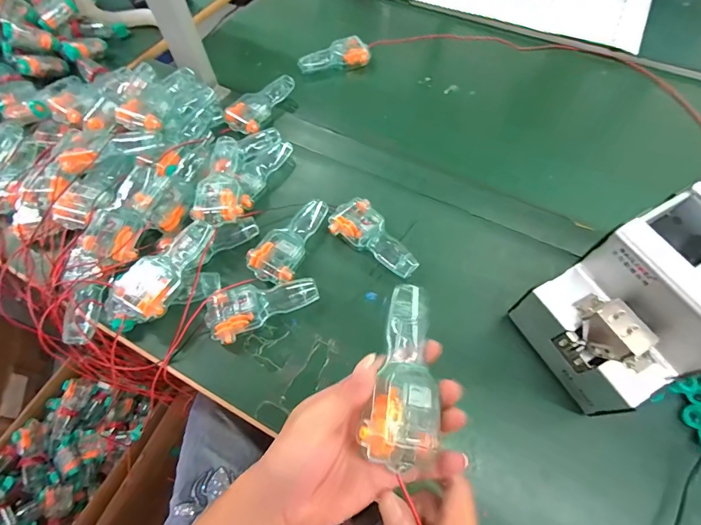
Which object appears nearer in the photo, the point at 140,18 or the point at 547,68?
the point at 140,18

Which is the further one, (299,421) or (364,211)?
(364,211)

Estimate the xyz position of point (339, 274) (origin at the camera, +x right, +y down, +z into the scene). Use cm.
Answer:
(-1.4, 1.5, 45.4)

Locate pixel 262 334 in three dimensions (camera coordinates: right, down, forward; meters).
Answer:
(-0.100, 0.083, 0.418)

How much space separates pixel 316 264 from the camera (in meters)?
0.459

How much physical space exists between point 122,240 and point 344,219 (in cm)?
25.4

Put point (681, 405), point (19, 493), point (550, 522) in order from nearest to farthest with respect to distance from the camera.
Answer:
point (550, 522) < point (681, 405) < point (19, 493)

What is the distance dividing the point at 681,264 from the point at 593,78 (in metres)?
1.018

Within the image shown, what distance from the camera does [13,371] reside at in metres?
0.962

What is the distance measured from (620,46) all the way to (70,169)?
0.876 metres

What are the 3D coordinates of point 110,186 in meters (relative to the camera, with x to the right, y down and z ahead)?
(-0.296, -0.094, 0.456)

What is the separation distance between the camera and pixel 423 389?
10.22 inches

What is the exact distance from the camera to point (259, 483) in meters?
0.247

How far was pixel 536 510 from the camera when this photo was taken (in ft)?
1.104

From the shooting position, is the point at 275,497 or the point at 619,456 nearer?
the point at 275,497

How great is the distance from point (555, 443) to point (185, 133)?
569 mm

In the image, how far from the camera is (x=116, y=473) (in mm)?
736

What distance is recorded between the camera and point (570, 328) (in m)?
0.334

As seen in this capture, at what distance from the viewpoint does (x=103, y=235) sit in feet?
1.375

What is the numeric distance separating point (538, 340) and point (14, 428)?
1042 millimetres

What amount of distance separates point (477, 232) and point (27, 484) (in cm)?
103.2

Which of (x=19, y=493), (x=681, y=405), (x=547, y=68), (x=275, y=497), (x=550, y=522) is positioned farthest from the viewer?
(x=547, y=68)

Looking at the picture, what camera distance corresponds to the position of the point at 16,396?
96.8 centimetres
